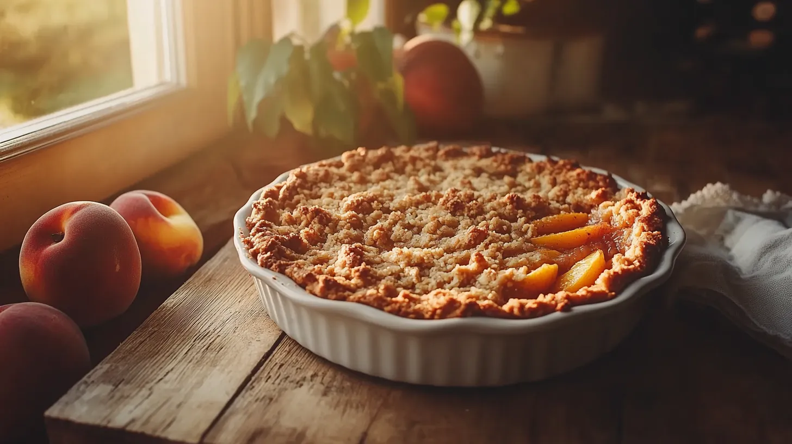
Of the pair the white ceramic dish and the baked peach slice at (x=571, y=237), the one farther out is the baked peach slice.
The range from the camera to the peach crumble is 659 mm.
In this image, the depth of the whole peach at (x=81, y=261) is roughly 606 mm.
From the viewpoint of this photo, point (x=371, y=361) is 573 mm away.
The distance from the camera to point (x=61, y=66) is 760 mm.
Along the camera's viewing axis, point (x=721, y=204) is 726 mm out.
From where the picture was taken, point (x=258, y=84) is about 825 mm away.
